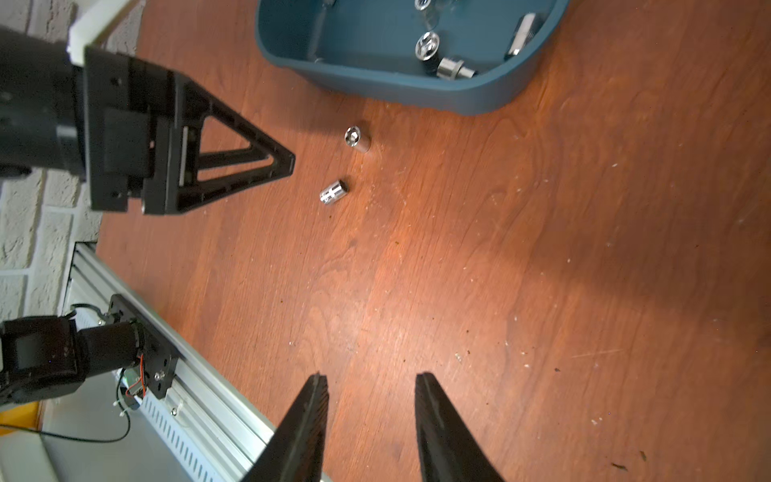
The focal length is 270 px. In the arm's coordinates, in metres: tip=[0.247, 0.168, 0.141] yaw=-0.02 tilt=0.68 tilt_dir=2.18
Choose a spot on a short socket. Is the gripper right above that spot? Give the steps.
Short socket: pixel (357, 141)
Where the gripper would land: (448, 319)
Offset right in the picture: about -0.075 m
Offset up in the picture: about 0.141 m
Picture right, in the arm's axes = (cos(yaw), sin(yaw)) = (cos(-0.02), sin(-0.02)) = (1.000, -0.020)
Picture up, in the arm's axes = (-sin(yaw), cos(yaw)) = (0.020, 1.000)
Move = offset right * picture right + offset up * picture up = -0.075 * (1.000, -0.020) + 0.141 * (0.020, 1.000) = (-0.072, 0.142) m
New position = tip + move = (0.247, 0.168) + (-0.072, 0.142) = (0.175, 0.310) m
Distance to move = sqrt((-0.072)^2 + 0.142^2) = 0.159 m
Lined up (within 0.02 m)? 0.159 >= 0.02, so no
